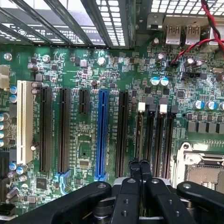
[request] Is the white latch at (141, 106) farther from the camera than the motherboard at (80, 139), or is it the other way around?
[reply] The motherboard
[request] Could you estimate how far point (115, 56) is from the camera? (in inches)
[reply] 7.4 in
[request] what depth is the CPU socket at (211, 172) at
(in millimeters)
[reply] 183 mm
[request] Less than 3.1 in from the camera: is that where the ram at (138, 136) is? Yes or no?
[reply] No
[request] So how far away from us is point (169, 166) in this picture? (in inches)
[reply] 7.4 in
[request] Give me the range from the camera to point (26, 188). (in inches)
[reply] 8.3 in
